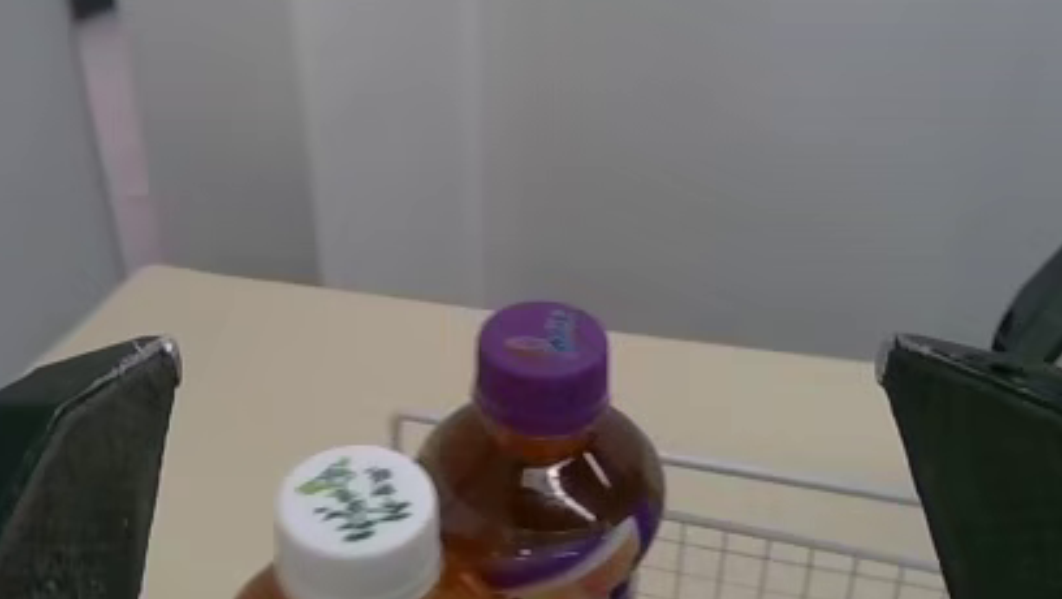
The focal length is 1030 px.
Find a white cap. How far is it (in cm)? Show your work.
Position in the image: (355, 561)
Edges: (277, 535), (438, 535)
Apparent size = 438 - 277 = 161 px
True size: about 2.8 cm
Depth = focal length * true size / apparent size = 1030 * 2.8 / 161 = 17.9 cm
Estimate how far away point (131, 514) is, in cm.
8.7
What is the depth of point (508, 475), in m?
0.231
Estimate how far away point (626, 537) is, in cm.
23.3
